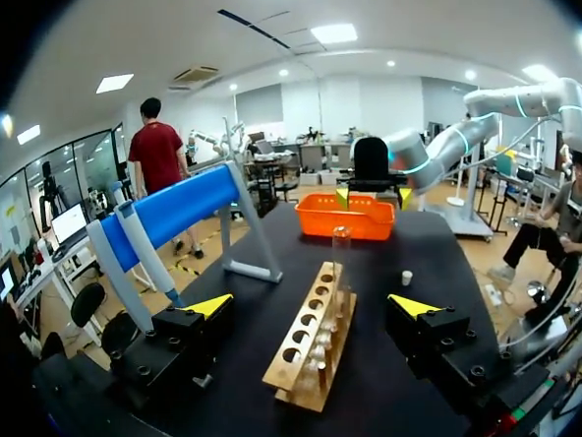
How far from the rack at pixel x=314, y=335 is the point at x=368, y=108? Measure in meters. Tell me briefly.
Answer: roughly 5.31 m
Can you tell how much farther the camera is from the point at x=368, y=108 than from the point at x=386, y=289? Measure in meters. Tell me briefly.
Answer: by 3.96 m
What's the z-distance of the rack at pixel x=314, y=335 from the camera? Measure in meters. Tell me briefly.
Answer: Close to 0.23 m.
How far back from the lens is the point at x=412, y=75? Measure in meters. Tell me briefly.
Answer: Approximately 3.54 m.
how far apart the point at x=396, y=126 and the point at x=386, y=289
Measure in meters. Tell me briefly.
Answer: 5.13 m
